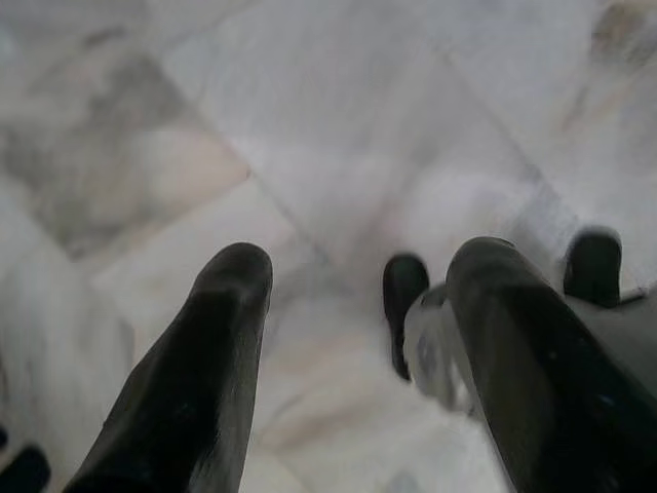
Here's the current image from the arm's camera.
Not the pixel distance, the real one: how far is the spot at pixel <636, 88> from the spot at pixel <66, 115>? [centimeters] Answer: It comes to 84.1 cm.
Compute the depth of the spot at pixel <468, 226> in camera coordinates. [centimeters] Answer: Depth: 61.0 cm.
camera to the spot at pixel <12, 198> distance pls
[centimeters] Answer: Close to 63.4 cm.
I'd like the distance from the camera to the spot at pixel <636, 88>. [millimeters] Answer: Approximately 584 mm.
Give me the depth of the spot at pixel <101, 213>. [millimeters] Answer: Roughly 629 mm from the viewpoint.
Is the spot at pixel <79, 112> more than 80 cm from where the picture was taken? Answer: no
